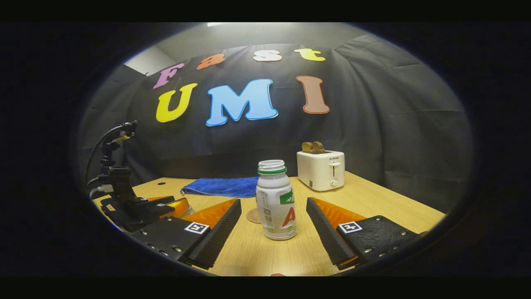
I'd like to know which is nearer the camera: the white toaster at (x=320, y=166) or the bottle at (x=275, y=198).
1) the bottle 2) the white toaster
1) the bottle
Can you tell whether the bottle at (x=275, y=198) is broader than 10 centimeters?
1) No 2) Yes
1) No
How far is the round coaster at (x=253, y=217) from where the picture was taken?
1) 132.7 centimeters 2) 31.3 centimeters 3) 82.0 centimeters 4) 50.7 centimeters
2) 31.3 centimeters
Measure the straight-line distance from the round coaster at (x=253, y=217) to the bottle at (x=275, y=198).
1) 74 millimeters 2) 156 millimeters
2) 156 millimeters
